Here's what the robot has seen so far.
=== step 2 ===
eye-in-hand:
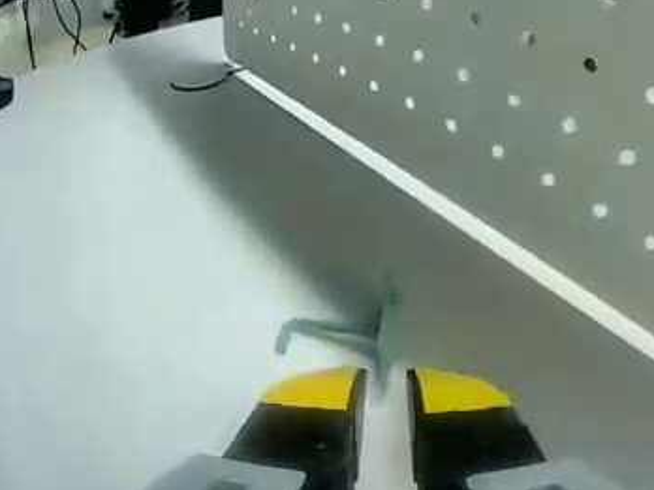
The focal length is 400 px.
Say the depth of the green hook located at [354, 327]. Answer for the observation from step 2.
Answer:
153 millimetres
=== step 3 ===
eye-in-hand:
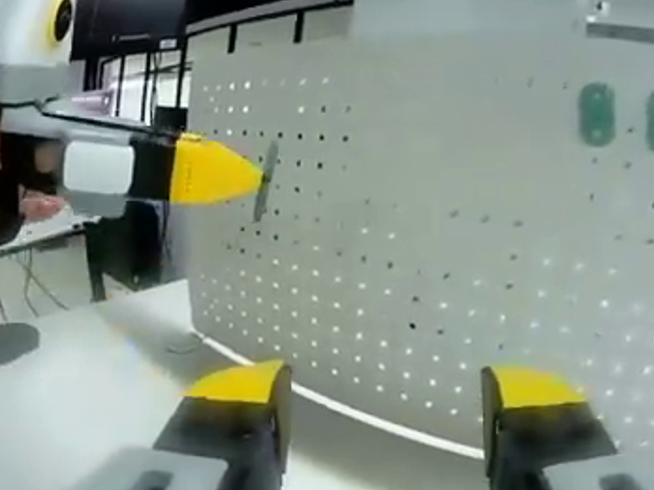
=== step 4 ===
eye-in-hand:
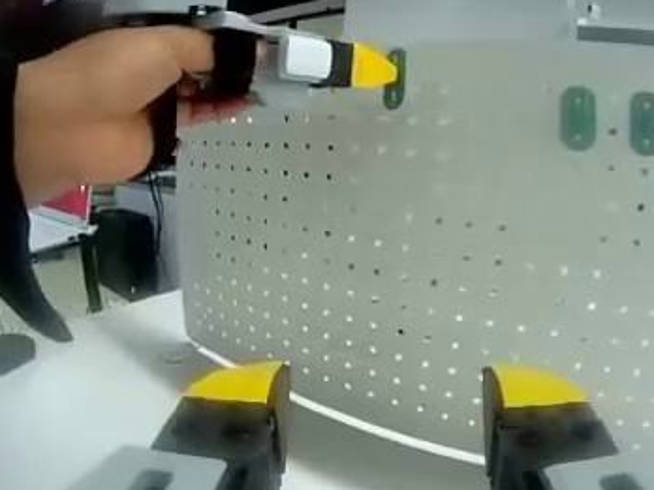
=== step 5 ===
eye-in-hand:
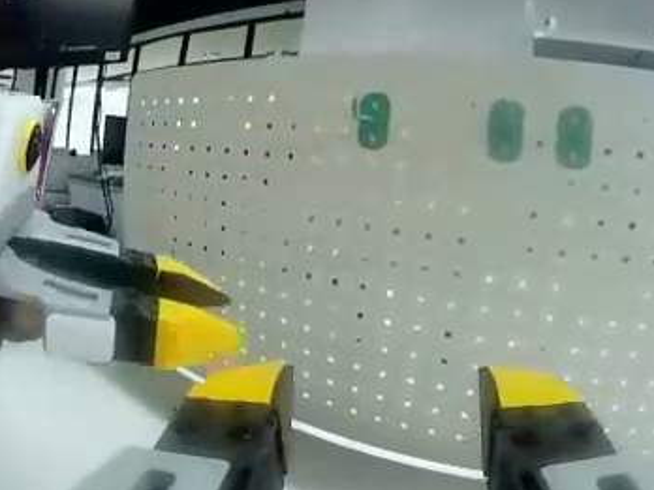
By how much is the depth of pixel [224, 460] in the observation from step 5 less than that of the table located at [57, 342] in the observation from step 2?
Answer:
63 millimetres
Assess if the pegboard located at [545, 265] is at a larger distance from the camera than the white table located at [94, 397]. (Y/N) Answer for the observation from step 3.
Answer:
N
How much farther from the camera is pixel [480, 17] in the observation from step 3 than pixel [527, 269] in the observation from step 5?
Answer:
2048 millimetres
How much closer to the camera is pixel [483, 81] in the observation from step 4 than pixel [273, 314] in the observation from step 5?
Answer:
126 millimetres
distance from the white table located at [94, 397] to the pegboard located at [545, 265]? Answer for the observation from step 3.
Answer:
464 millimetres
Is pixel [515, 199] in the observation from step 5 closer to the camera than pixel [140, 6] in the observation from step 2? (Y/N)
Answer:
Y
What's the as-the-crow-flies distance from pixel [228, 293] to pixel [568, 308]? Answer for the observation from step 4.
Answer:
359 millimetres
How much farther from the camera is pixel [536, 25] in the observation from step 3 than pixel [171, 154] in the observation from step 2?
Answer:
1881 millimetres
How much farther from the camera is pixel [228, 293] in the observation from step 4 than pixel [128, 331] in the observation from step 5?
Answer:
307 millimetres
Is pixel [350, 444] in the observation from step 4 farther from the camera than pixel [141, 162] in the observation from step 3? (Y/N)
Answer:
Y
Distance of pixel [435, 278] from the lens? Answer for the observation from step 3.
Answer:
314 millimetres
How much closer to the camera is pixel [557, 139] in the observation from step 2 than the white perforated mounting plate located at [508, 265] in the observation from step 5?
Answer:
142 millimetres
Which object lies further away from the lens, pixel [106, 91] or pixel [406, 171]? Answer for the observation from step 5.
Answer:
pixel [106, 91]
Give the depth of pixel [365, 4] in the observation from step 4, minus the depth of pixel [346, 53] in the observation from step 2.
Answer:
2537 millimetres
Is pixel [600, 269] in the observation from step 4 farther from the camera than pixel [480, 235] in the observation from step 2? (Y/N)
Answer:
Y
